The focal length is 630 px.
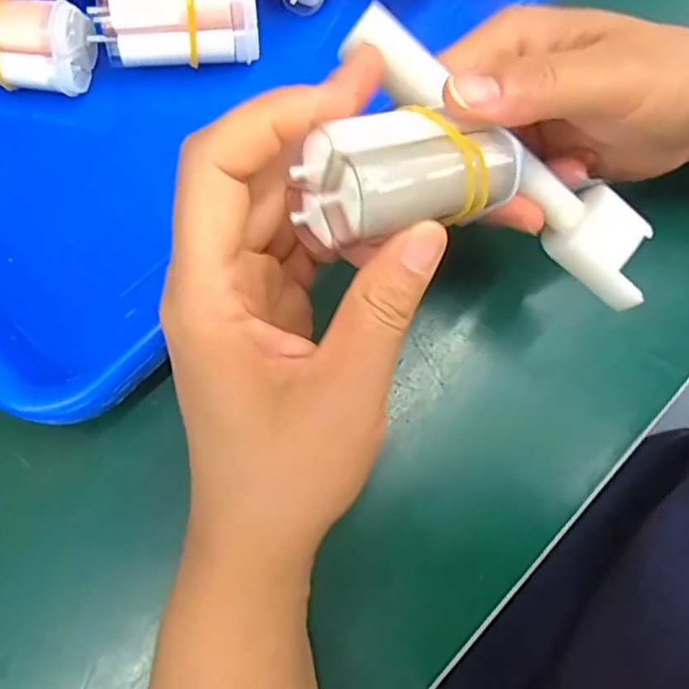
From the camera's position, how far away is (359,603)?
0.247m

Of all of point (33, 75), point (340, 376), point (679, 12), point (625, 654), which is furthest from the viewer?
point (679, 12)

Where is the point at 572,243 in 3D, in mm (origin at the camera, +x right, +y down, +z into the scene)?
(79, -35, 219)

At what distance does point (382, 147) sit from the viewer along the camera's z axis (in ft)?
0.533

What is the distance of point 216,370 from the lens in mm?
160

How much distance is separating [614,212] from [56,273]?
0.710ft

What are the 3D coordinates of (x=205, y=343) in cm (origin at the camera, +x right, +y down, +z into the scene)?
(-3.5, 0.0, 15.9)

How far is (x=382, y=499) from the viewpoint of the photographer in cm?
26.2

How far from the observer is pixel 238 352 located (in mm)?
162

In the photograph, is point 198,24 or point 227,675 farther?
point 198,24

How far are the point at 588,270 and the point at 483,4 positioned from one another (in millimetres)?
158

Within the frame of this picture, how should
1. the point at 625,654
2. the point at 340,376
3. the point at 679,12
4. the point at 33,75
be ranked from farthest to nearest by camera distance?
1. the point at 679,12
2. the point at 33,75
3. the point at 625,654
4. the point at 340,376

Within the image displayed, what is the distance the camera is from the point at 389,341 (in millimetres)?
167

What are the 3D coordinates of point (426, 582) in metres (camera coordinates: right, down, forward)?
(0.032, 0.092, 0.253)

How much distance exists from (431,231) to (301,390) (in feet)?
0.184

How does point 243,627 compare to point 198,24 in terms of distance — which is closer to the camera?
point 243,627

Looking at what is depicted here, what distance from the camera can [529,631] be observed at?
1.137 feet

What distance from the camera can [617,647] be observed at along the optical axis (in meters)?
0.235

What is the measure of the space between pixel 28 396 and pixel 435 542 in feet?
0.539

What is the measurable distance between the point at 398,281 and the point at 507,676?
26.0 cm

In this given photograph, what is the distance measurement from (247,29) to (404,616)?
0.248 metres

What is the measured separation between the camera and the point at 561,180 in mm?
219

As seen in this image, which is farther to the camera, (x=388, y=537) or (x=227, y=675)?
(x=388, y=537)
